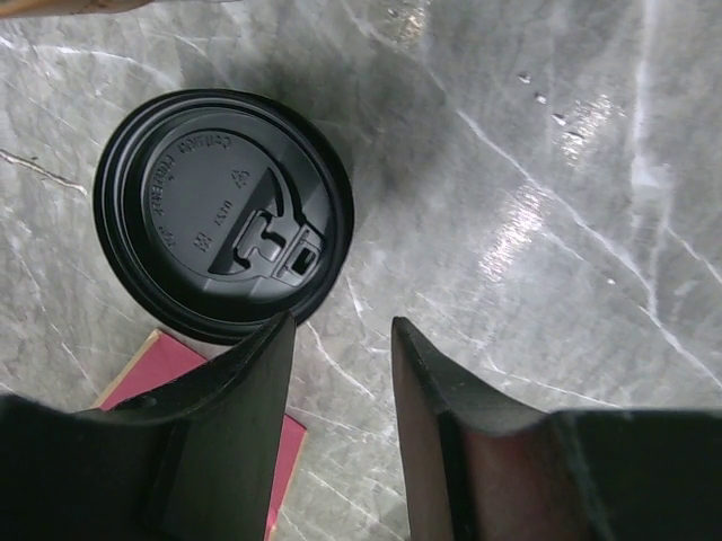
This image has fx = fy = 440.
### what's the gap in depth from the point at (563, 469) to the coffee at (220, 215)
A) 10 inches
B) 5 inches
B)

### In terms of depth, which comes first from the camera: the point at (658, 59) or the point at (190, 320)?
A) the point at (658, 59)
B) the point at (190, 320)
A)

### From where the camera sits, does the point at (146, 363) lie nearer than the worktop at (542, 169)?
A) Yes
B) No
B)

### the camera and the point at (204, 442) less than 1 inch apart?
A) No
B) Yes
A)

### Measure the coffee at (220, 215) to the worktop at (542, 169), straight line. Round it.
5 inches.

